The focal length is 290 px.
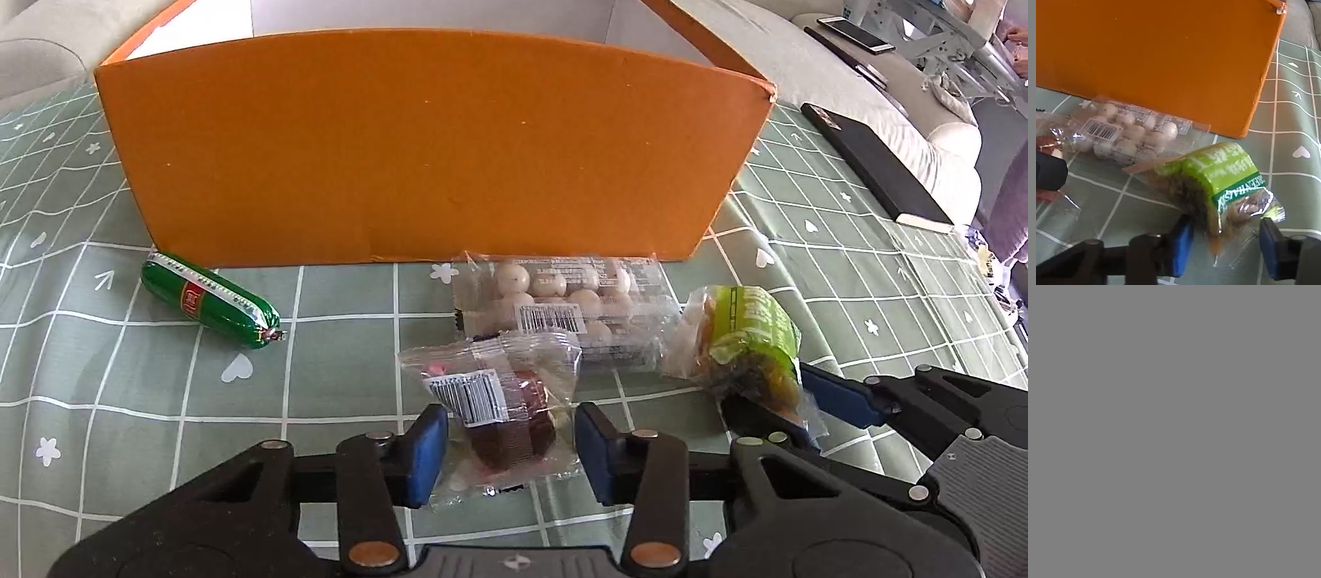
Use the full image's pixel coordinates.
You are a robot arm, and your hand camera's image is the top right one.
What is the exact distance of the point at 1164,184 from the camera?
14.6 centimetres

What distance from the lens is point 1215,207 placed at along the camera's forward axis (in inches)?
4.83

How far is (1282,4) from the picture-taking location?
15.5cm

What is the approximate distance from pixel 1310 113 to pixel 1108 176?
20.5 centimetres

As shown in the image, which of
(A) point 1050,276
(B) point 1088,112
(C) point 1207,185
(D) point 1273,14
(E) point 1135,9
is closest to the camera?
(A) point 1050,276

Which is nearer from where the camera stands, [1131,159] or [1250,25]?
[1250,25]

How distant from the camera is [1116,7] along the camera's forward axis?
0.608 feet

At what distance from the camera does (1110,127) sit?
0.681ft

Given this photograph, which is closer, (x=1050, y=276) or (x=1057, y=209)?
(x=1050, y=276)

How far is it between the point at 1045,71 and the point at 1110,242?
0.574 ft

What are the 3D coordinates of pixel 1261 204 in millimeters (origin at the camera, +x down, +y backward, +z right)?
(30, -132, 39)

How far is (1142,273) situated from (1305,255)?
48mm

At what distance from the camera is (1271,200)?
5.35 inches

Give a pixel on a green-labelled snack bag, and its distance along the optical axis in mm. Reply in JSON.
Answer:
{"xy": [1220, 185], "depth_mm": 126}

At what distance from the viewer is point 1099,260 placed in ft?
0.27

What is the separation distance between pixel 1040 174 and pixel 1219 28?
5.35 inches

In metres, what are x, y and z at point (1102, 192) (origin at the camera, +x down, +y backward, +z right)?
(0.032, -0.181, -0.050)

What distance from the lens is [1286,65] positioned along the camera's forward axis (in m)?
0.35
